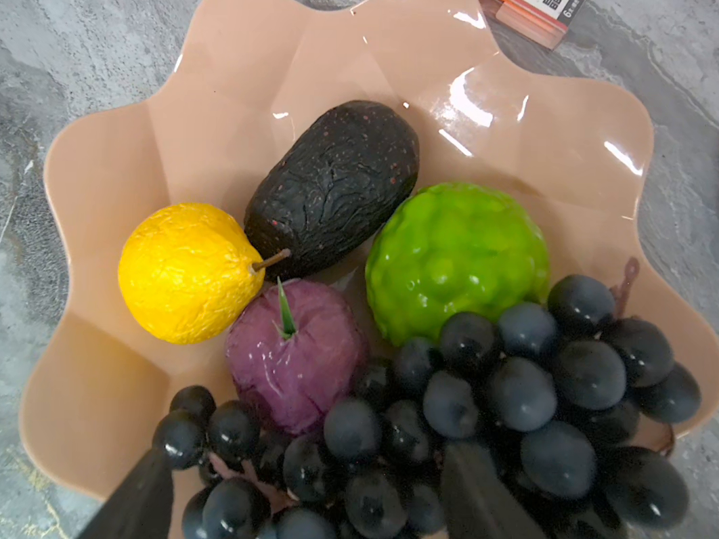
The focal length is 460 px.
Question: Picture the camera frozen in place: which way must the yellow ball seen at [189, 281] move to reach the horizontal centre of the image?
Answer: Right

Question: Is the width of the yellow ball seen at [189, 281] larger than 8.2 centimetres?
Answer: No

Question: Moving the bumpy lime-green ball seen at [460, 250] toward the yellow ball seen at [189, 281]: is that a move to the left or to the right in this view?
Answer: Left

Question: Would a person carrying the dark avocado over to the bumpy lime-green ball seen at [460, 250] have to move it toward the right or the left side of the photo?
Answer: Right

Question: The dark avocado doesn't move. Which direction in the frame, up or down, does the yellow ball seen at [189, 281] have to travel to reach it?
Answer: Up

